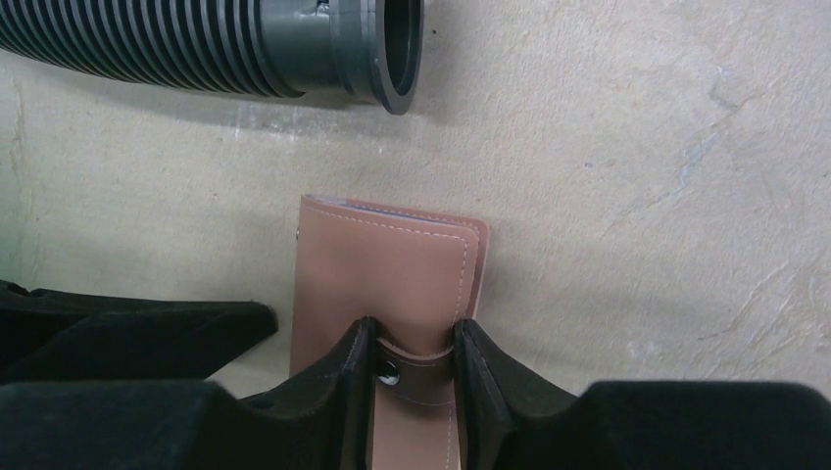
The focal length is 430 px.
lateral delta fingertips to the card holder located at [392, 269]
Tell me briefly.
That's 0.9 cm left.

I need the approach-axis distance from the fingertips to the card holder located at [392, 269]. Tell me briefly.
The card holder located at [392, 269]: 1.2 cm.

